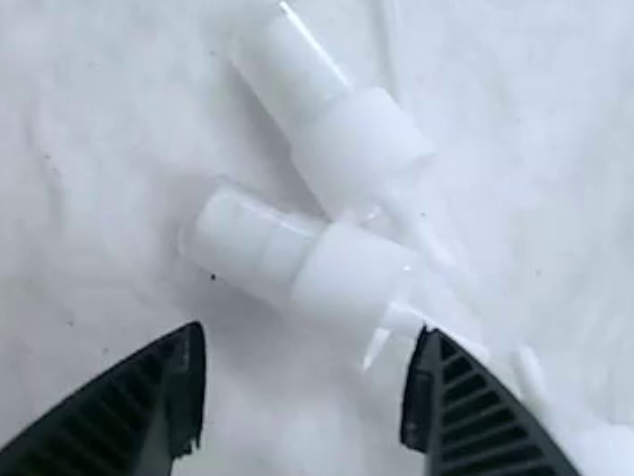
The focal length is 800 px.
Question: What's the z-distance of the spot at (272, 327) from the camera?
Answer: 0.167m

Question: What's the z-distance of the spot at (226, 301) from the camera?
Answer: 0.167m

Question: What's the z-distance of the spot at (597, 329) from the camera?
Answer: 0.177m

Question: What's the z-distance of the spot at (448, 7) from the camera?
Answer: 0.189m

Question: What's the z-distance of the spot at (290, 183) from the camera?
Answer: 0.173m

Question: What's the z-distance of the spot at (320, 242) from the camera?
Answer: 0.149m

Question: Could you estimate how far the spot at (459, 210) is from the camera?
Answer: 0.178m

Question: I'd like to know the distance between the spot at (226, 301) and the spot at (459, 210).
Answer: 0.055m

